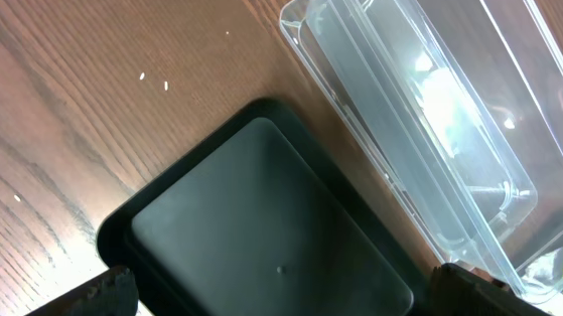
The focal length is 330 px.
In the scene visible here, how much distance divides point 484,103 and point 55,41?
0.431 metres

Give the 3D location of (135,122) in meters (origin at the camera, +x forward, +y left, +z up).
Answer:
(0.289, 0.129, 0.031)

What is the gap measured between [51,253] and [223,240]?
0.141 m

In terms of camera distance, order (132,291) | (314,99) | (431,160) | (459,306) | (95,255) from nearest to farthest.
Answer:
(459,306) → (132,291) → (431,160) → (95,255) → (314,99)

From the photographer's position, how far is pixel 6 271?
0.857 feet

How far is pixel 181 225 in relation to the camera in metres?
0.288

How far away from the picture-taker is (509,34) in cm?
37.8

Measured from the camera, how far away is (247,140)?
0.303 metres

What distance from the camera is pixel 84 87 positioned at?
0.282 metres

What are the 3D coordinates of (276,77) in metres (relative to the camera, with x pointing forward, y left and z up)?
(0.318, 0.005, 0.077)

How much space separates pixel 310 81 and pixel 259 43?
61mm

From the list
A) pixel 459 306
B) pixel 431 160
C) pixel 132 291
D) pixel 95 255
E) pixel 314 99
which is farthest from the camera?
pixel 314 99

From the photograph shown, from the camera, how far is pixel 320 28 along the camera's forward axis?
320 mm

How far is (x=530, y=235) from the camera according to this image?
0.363 meters

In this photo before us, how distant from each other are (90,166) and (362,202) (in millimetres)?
250

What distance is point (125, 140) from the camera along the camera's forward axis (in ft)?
0.939

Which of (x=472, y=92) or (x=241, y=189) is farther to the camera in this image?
(x=472, y=92)

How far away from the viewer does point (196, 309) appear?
286 mm

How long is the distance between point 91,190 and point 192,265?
10.8 cm

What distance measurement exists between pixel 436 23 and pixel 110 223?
38.4 cm

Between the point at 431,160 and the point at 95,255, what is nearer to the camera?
the point at 431,160

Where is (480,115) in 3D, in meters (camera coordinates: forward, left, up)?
(0.362, -0.221, 0.047)

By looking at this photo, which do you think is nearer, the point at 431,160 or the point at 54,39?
the point at 431,160
